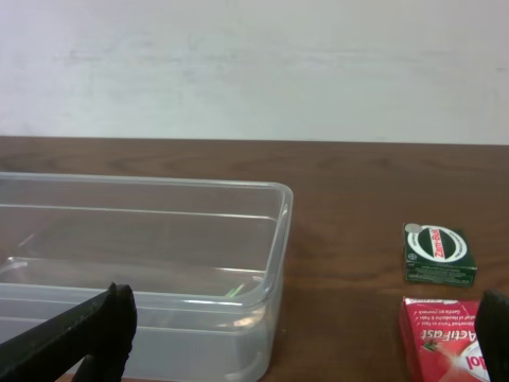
Q1. In the camera's frame, what displacement brings the red box near (443, 354) to where the container near (179, 238) is? Give left/right, up/down and forward/back. Report lengths in metres. Count right and down and forward as positive.
A1. -0.210, -0.063, 0.100

Q2. right or left: where does the green pack have to go to get to the container near (179, 238)?
A2. left

Q3. Would a 0.1 meters gap between the fingers be wide enough for the green pack? True or false?
A3. True

Q4. Which way does the green pack have to go in the picture to reach the red box near (443, 354)? Up or down?
A4. down

